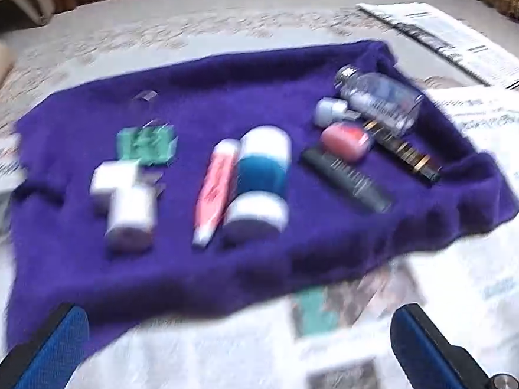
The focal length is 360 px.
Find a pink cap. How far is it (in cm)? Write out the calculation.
Location: (344, 141)
Edges: (325, 128), (367, 152)
Size in pixels = sqrt((367 - 325)^2 + (152 - 128)^2) = 48 px
True size ≈ 3.6 cm
Depth = focal length * true size / size in pixels = 360 * 3.6 / 48 = 27.0 cm
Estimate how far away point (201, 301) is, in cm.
18.9
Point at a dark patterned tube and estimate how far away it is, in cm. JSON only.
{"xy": [405, 153], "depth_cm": 26.9}
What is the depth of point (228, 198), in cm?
25.2
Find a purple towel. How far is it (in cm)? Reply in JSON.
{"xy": [186, 265], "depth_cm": 18.3}
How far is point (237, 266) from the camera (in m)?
0.185
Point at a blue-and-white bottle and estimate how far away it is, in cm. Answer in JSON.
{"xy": [260, 189], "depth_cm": 21.6}
